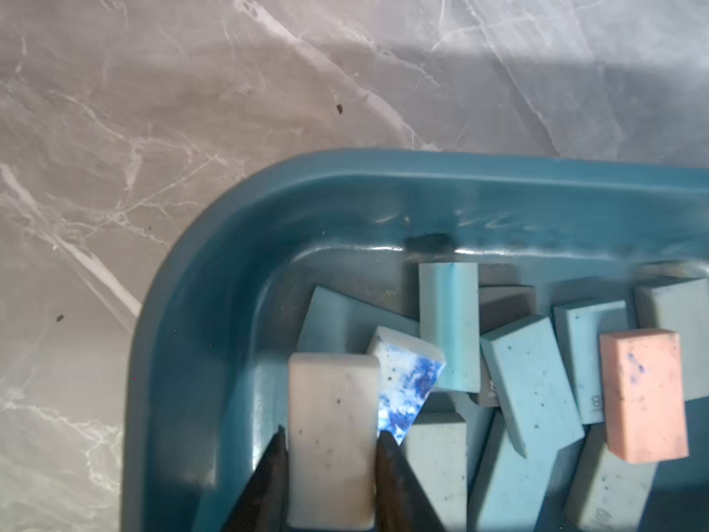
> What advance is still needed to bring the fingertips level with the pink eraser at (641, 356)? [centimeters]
2.9
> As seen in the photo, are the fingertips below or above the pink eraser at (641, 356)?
below
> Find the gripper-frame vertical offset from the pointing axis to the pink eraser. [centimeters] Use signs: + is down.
-0.7
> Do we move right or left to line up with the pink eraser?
right
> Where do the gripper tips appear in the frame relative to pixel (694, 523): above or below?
above
